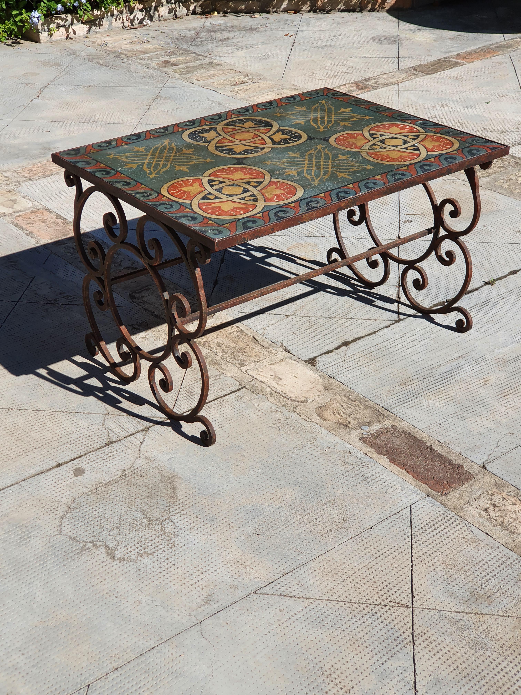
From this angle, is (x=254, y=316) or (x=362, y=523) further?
(x=254, y=316)

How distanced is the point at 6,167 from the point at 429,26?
6.59m

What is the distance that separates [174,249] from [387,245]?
5.41 feet

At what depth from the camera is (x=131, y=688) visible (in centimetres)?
232

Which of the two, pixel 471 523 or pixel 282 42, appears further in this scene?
pixel 282 42

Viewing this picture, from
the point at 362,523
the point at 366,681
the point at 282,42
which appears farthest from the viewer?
the point at 282,42

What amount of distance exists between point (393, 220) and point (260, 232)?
263 centimetres

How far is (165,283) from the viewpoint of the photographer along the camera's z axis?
458 cm

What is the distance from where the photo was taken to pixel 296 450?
3.28 meters

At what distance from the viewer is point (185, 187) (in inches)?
125

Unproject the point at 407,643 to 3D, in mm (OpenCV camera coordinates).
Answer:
(500, 1006, 2467)

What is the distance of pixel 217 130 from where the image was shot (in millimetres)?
3877

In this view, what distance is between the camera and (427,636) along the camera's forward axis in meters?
2.49

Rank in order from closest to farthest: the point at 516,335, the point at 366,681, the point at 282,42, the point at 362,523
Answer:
the point at 366,681, the point at 362,523, the point at 516,335, the point at 282,42

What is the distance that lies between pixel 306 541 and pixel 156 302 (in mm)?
2016

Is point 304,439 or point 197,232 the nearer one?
point 197,232

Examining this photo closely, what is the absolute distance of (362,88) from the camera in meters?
7.74

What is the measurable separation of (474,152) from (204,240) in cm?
154

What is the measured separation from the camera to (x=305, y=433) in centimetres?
338

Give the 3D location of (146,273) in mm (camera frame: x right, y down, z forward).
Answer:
(-591, -384, 3764)

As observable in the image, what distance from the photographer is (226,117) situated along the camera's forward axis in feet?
13.3

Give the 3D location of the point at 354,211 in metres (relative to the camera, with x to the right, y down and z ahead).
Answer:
(0.62, -0.89, 4.76)

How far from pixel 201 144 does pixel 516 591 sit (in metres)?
2.51
